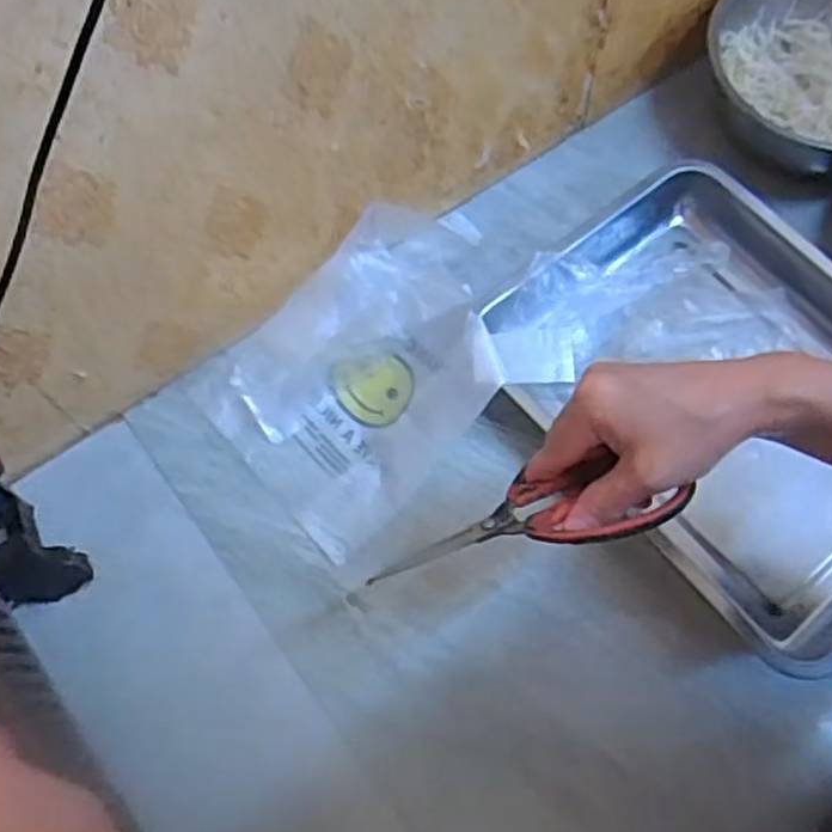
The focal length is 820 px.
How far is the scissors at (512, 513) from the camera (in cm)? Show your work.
Edge pixels: (369, 577), (677, 515)
Real span parallel to the image plane ≈ 18.2 cm
Span in pixels = √((677 - 369)² + (577 - 515)²) = 314 px
Distance from the camera = focal length × real span / span in pixels = 820 × 18.2 / 314 = 47.5 cm
